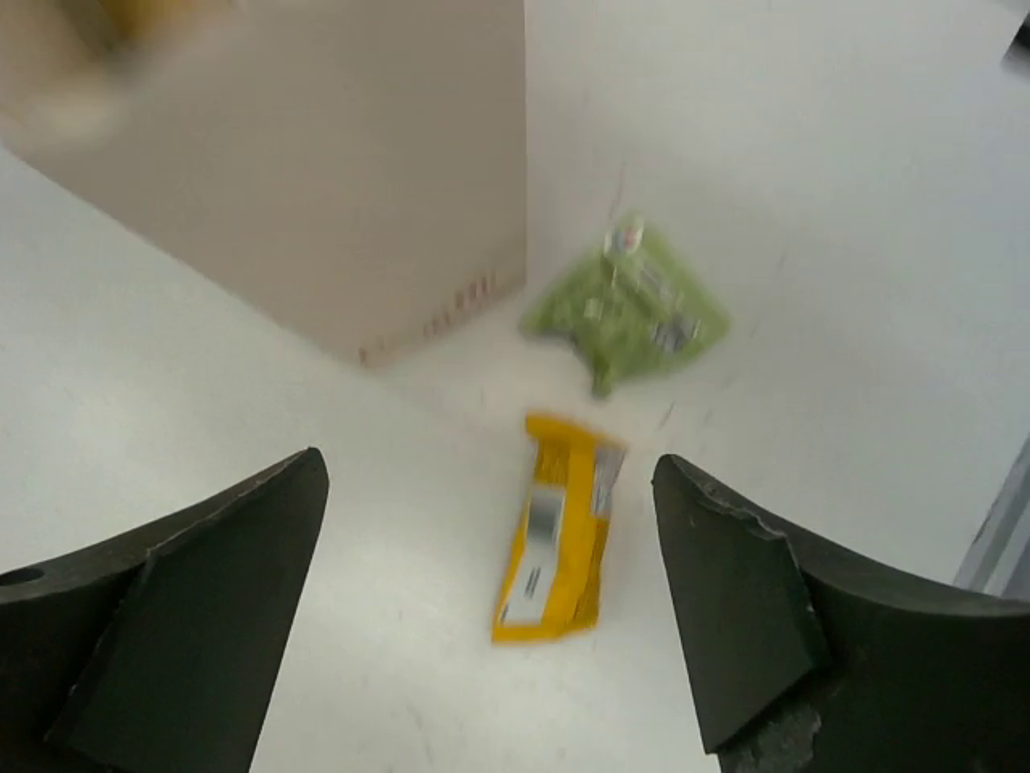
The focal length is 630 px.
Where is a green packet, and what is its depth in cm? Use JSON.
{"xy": [631, 306], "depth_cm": 37.7}
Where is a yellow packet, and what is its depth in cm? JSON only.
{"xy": [552, 580], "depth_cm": 34.9}
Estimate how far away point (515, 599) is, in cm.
35.4
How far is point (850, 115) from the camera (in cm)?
38.5
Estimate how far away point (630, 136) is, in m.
0.391
